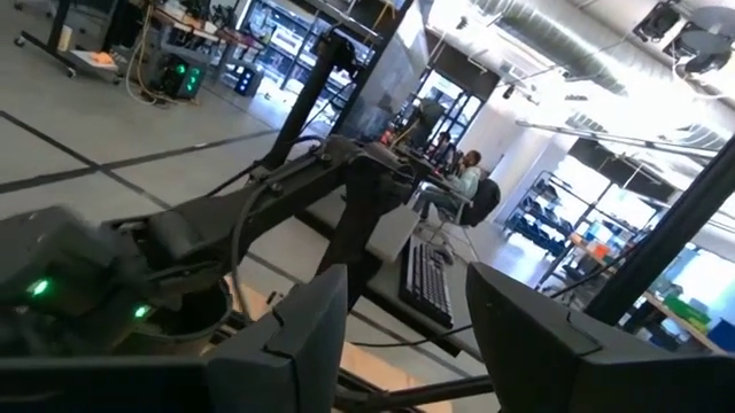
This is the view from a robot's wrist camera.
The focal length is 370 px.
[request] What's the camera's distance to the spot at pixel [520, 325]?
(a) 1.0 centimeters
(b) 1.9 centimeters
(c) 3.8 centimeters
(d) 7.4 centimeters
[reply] (d) 7.4 centimeters
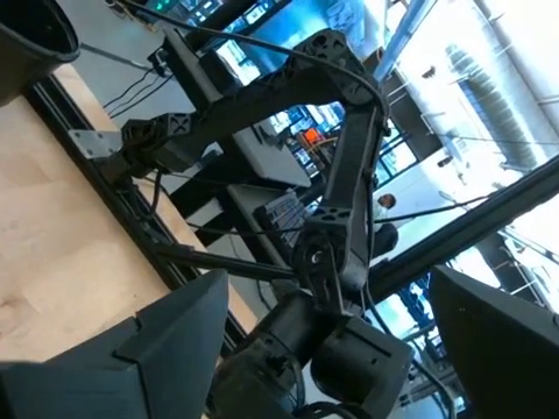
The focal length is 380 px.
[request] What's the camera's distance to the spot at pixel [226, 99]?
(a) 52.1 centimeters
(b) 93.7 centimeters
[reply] (a) 52.1 centimeters
